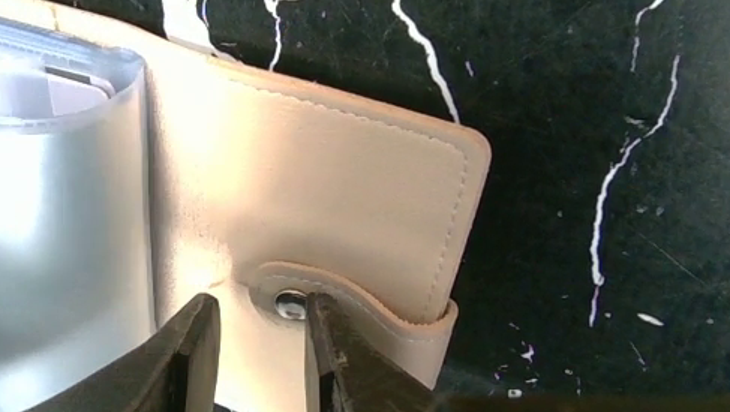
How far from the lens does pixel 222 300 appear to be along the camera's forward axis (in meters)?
0.164

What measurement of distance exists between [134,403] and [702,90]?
0.313 feet

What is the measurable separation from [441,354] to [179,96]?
0.267 feet

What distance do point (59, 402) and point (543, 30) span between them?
9.2cm

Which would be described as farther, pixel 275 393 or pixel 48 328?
pixel 275 393

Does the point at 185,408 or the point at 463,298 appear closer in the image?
the point at 185,408

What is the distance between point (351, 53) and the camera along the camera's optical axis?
4.89 inches

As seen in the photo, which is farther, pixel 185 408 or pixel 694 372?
pixel 694 372

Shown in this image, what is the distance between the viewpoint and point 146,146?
0.149 meters

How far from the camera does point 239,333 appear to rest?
0.169 m

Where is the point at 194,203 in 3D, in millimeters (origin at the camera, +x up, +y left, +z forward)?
(1, 42, 154)

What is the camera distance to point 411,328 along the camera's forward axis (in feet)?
0.460

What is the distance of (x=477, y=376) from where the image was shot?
151 millimetres

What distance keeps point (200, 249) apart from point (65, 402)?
81 millimetres

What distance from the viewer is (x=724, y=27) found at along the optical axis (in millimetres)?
102

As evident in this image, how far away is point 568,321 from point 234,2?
92 millimetres

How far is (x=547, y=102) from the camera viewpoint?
4.56 inches

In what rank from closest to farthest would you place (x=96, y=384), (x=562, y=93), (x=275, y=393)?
(x=96, y=384)
(x=562, y=93)
(x=275, y=393)

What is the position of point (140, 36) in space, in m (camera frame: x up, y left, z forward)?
(0.037, 0.049, 0.138)

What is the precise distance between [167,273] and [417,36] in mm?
93

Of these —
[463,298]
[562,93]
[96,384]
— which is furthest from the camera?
[463,298]

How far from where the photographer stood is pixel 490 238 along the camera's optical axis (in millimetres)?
133

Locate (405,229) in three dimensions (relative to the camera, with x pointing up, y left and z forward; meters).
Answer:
(-0.005, -0.008, 0.135)
